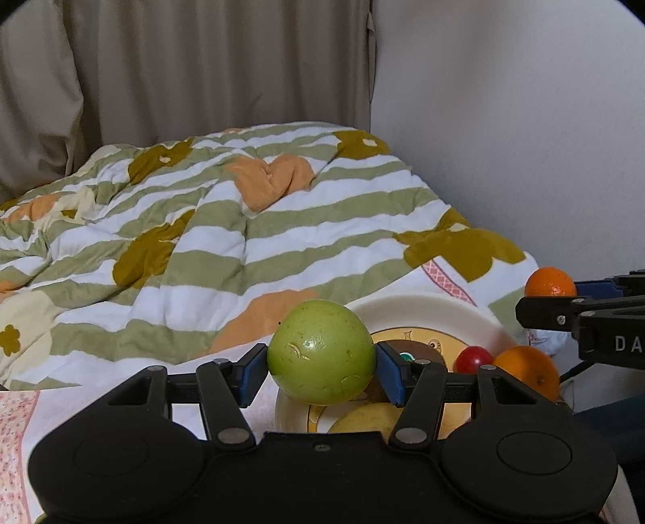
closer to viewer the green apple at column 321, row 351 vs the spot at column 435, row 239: The green apple at column 321, row 351
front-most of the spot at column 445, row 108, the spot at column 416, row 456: The spot at column 416, row 456
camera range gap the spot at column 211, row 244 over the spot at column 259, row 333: 9.8cm
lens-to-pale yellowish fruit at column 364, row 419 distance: 14.4cm
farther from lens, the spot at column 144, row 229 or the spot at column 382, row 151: The spot at column 382, row 151
